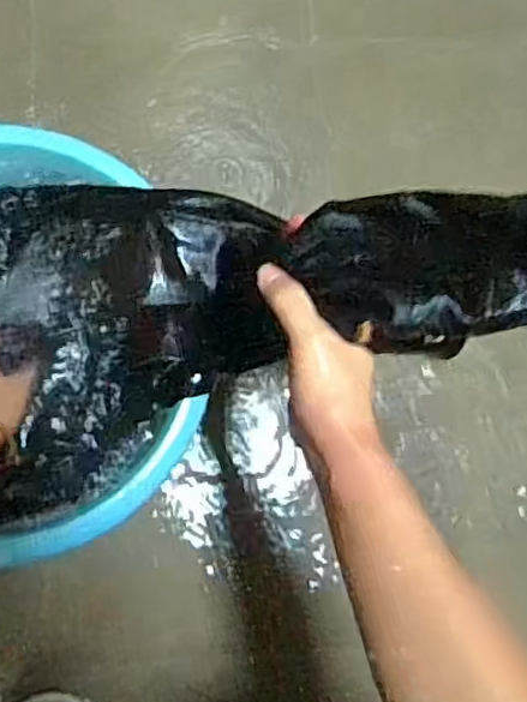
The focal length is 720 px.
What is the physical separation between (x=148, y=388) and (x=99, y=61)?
385 mm

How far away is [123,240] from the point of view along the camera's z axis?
55.7cm

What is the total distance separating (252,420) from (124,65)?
395 mm

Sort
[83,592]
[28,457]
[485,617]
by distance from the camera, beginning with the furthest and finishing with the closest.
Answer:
[83,592]
[28,457]
[485,617]

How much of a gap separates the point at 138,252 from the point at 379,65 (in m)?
0.410

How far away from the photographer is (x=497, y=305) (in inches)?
16.32

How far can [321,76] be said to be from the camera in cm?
78.7

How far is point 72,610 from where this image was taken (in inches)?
26.15

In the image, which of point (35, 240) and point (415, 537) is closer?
point (415, 537)

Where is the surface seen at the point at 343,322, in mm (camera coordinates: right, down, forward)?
(46, -19, 445)

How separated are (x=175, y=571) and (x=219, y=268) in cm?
30.5

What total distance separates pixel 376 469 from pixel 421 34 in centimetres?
57.2

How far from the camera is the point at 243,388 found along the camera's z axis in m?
0.700

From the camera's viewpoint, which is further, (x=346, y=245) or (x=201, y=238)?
(x=201, y=238)

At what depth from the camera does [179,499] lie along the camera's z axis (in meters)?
0.701

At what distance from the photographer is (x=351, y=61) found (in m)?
0.793

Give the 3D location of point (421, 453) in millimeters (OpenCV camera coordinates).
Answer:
(146, 94, 733)

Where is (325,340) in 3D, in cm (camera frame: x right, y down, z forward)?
(3.5, -0.8, 44.0)

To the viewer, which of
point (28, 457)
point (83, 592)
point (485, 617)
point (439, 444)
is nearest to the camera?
point (485, 617)

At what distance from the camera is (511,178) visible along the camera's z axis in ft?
2.706

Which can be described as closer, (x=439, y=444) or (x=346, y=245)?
(x=346, y=245)

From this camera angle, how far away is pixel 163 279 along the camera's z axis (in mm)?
560

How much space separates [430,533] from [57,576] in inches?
14.89
